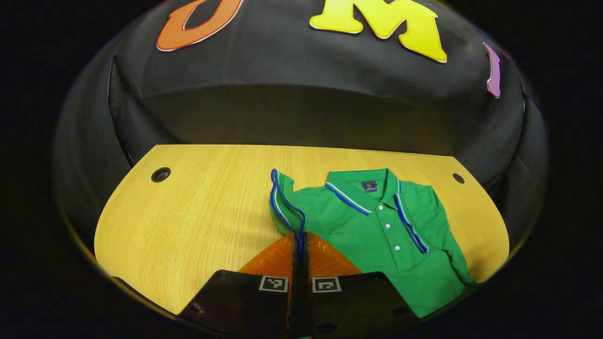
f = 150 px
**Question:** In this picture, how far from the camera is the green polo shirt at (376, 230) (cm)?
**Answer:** 18.7 centimetres

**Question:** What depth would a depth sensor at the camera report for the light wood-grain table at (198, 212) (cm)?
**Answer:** 19.7 centimetres

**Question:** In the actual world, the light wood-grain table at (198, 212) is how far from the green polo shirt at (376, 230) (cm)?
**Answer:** 28.1 centimetres

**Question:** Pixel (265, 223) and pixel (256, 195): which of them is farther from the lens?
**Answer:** Pixel (256, 195)

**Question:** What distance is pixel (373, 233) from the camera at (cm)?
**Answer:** 18.2 centimetres

